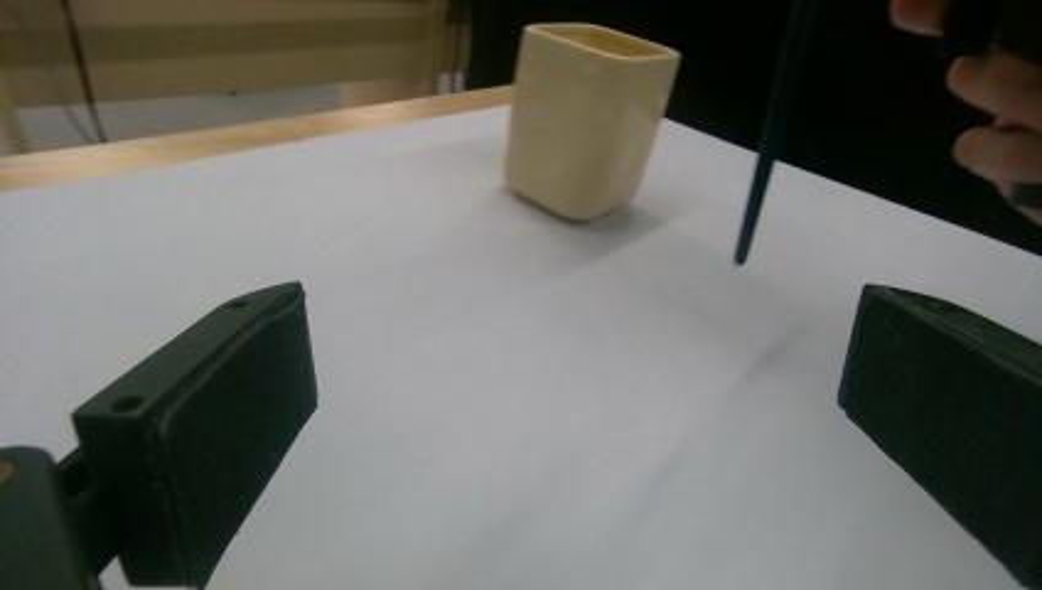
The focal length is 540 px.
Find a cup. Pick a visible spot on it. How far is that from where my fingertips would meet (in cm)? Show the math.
Where the fingertips would meet: pixel (568, 304), depth ≈ 11.2 cm
Cup: pixel (591, 116), depth ≈ 32.4 cm
Ahead = object depth - fingertip depth = 32.4 - 11.2 = 21.2 cm
Right of the fingertips ≈ 3.3 cm
Down from the fingertips ≈ -11.0 cm
Straight-line distance = sqrt(ahead^2 + right^2 + down^2) = sqrt(21.2^2 + 3.3^2 + (-11.0)^2) = 24.1 cm
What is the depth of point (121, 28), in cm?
122.8
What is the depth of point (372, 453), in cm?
19.8
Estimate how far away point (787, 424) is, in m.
0.246
